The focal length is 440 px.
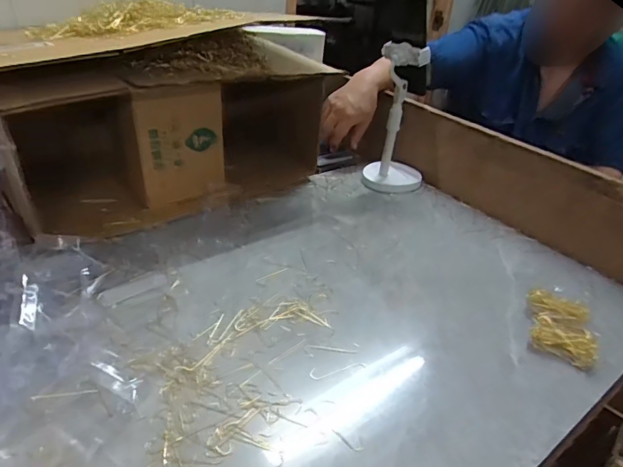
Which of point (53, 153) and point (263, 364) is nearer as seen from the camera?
point (263, 364)

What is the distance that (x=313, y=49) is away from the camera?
105.4 centimetres

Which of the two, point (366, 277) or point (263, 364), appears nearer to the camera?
point (263, 364)

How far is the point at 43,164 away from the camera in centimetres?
86.7

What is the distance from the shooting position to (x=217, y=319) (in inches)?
21.19

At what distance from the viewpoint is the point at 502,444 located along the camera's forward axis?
43.4cm

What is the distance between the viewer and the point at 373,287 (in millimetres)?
620

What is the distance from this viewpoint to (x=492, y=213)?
942mm

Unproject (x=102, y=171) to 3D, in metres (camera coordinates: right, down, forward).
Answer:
(-0.423, -0.125, 0.899)

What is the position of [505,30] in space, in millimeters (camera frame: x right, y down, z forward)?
(527, -551, 1198)

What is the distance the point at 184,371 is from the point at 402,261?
1.162ft

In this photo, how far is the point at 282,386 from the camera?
0.46 meters

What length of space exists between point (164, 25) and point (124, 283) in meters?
0.37

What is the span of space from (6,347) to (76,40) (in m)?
0.40

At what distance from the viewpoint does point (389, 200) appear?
87.0cm

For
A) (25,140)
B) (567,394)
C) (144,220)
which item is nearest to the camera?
(567,394)

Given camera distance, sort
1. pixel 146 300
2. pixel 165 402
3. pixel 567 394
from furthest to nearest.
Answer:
pixel 146 300
pixel 567 394
pixel 165 402

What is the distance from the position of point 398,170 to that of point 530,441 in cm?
60.2

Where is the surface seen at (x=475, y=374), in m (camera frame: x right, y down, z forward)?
(0.185, 0.159, 0.496)

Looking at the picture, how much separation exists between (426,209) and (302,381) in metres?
0.48

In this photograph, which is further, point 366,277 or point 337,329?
point 366,277

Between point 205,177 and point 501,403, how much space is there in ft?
1.88

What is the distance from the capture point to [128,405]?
0.43 metres
